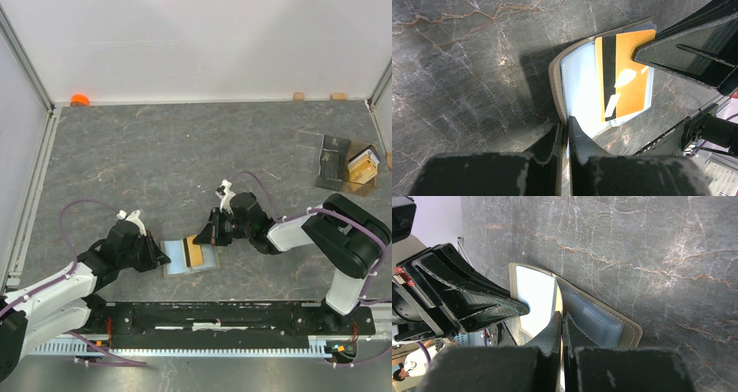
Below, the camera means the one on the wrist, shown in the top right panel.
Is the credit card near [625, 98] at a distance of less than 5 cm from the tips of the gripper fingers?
No.
